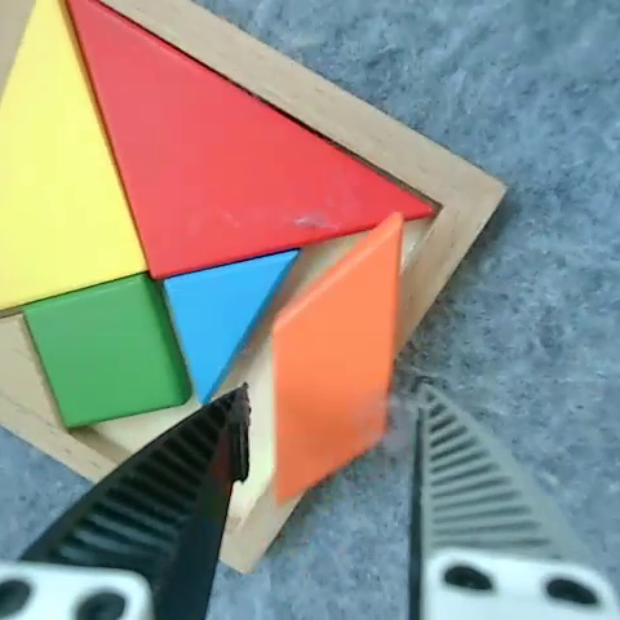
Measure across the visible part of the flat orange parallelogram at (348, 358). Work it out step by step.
True size ≈ 2.4 cm
Endpoints: (274, 353), (392, 361)
Size in the image = √((392 - 274)² + (361 - 353)²) = 118 px
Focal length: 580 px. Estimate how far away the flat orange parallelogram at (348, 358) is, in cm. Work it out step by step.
Distance = focal length × true size / size in the image = 580 × 2.4 / 118 = 11.8 cm
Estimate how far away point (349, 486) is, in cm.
15.8
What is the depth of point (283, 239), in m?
0.13
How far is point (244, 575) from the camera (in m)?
0.17
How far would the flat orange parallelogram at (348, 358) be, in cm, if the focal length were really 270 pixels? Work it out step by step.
Distance = focal length × true size / size in the image = 270 × 2.4 / 118 = 5.5 cm
